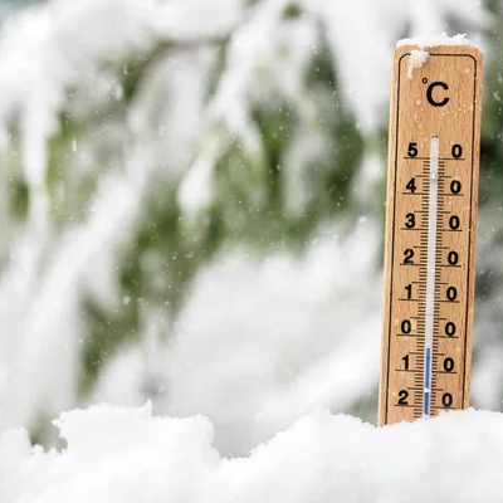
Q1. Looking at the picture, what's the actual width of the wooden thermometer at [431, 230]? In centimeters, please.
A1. About 4 centimeters.

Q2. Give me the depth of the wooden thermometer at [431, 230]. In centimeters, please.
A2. I'd say 50 centimeters.

